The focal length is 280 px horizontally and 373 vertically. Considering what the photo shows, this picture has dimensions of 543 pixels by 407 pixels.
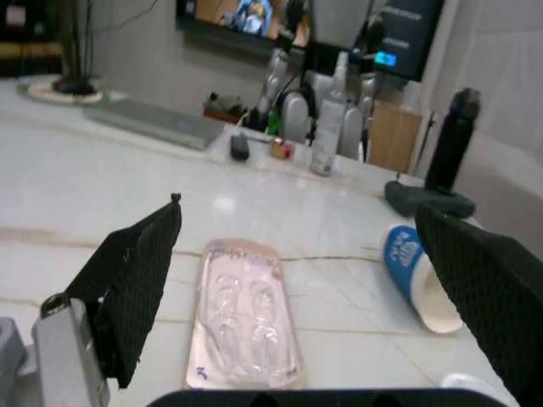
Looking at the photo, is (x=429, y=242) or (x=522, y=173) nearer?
(x=429, y=242)

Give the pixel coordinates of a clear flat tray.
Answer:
(245, 322)

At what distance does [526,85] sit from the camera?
3.937 feet

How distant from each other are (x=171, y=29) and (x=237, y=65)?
1.954ft

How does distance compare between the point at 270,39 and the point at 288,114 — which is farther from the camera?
the point at 270,39

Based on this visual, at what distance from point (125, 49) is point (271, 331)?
2667mm

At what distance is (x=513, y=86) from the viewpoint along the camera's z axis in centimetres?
125.7

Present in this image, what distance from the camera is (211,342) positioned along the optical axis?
26.4 centimetres

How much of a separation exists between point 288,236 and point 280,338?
17.0 cm

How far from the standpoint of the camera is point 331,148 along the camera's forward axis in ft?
2.134

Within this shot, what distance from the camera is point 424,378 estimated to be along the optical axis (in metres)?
0.282

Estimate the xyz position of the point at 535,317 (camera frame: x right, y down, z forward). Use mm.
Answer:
(67, 21, 68)

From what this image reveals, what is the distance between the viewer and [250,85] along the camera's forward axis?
233.3cm

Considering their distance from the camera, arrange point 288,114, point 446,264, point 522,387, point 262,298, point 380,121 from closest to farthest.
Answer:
1. point 522,387
2. point 446,264
3. point 262,298
4. point 288,114
5. point 380,121

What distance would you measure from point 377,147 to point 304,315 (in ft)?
6.407

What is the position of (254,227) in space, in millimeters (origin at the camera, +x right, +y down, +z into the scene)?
(-24, 27, 437)

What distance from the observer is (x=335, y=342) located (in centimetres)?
29.7

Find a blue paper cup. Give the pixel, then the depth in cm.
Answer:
(413, 270), 33.5 cm

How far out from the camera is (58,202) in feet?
1.263
